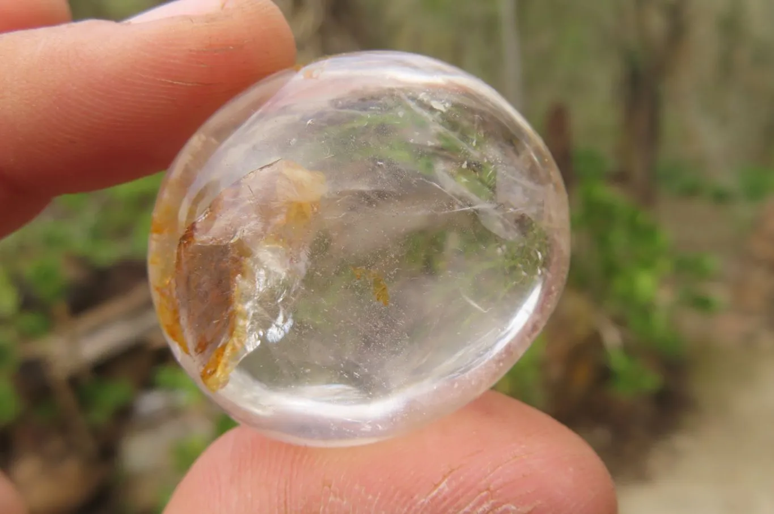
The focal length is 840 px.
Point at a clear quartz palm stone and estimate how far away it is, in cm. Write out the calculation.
Location: (356, 247)
Edges: (167, 336), (551, 160)
Apparent size = √((551 - 167)² + (336 - 160)²) = 422 px
True size ≈ 3.6 cm
Depth = focal length · true size / apparent size = 840 · 3.6 / 422 = 7.2 cm
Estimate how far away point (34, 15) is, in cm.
8.3
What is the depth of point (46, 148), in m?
0.08
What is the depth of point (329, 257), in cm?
7.0
